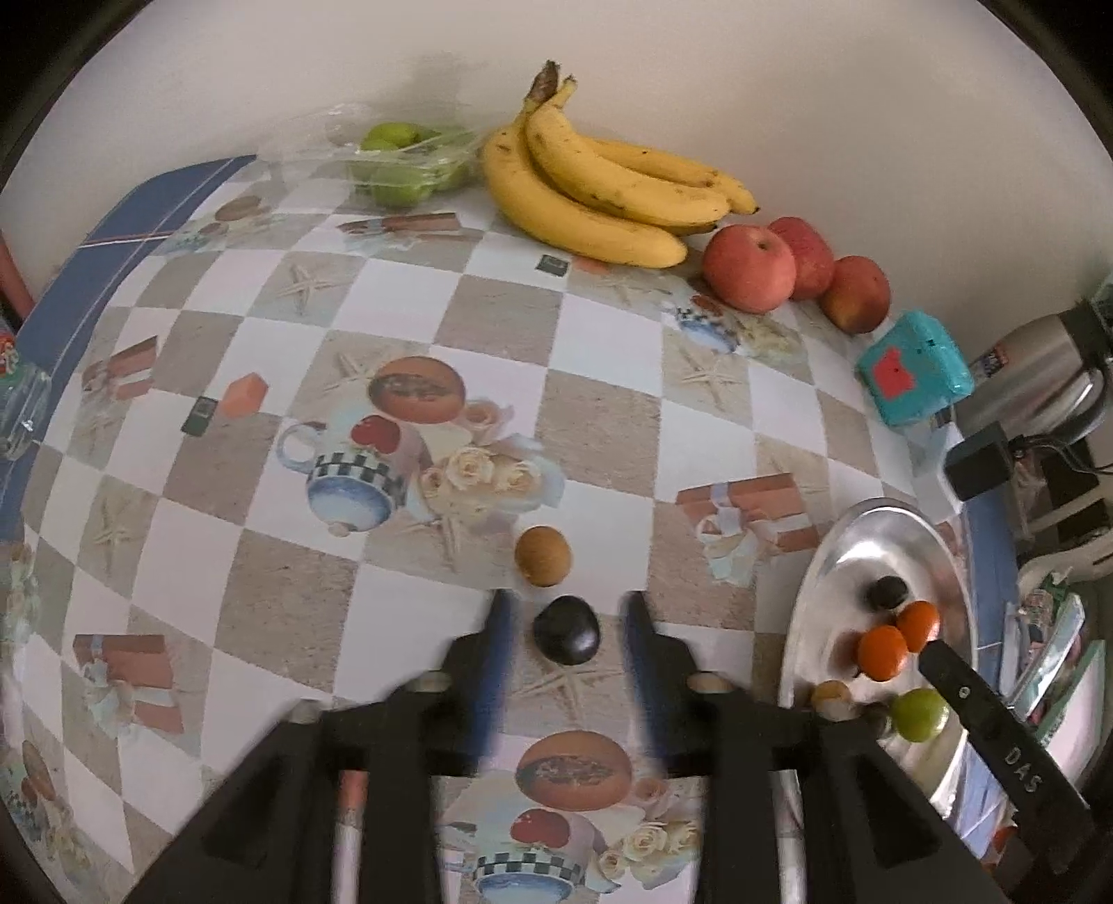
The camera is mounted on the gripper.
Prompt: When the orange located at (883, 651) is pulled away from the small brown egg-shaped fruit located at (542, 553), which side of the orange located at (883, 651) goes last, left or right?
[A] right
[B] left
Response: B

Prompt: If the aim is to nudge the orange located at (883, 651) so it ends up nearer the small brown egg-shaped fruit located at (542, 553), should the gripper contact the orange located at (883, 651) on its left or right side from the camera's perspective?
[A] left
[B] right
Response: B

